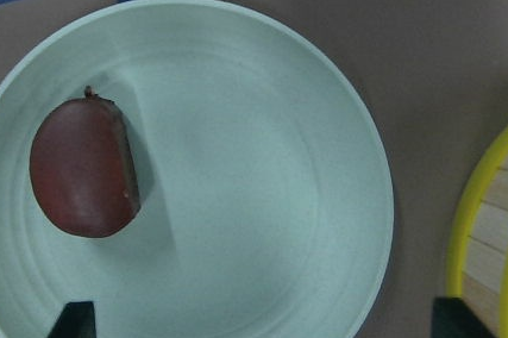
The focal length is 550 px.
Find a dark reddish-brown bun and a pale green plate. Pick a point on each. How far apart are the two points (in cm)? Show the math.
Dark reddish-brown bun: at (83, 181), depth ≈ 23.3 cm
Pale green plate: at (286, 185), depth ≈ 27.6 cm
Difference in the image plane ≈ 9.1 cm
Depth difference = 27.6 - 23.3 = 4.3 cm
Straight-line distance = √(difference in the image plane² + depth difference²) = √(9.1² + 4.3²) = 10.1 cm
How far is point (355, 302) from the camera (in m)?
0.261
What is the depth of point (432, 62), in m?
0.282
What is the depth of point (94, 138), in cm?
23.5
